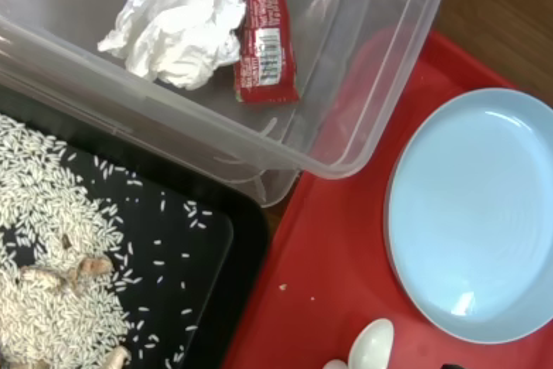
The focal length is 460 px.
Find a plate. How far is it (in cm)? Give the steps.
Location: (491, 204)
Endpoints: (491, 89), (491, 342)
Size in pixels = 342 − 89 = 253 px
Actual size ≈ 18.8 cm
Depth = focal length × actual size ÷ size in pixels = 460 × 18.8 ÷ 253 = 34.2 cm
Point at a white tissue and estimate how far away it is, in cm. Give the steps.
Location: (174, 40)
Endpoints: (111, 31), (232, 31)
Size in pixels = 232 − 111 = 121 px
Actual size ≈ 6.8 cm
Depth = focal length × actual size ÷ size in pixels = 460 × 6.8 ÷ 121 = 25.9 cm
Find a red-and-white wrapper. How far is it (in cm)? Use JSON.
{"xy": [265, 68], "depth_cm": 27.9}
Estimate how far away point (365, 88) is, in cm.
23.5
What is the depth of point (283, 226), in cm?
30.9
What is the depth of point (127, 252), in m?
0.286
